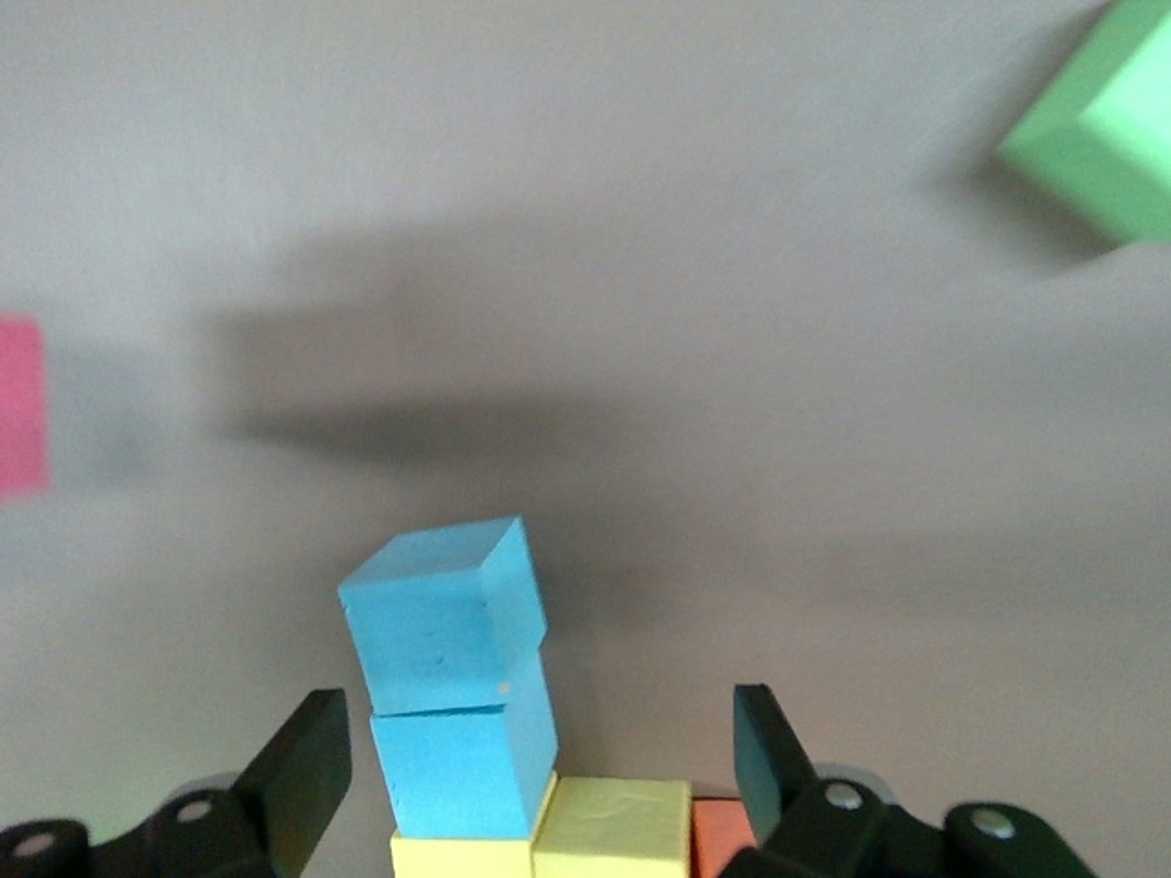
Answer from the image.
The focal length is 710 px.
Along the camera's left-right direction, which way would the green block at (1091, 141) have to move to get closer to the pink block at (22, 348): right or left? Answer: left
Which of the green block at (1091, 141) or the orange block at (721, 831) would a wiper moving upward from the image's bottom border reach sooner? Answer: the orange block
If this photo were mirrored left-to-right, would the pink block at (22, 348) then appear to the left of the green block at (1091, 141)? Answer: no
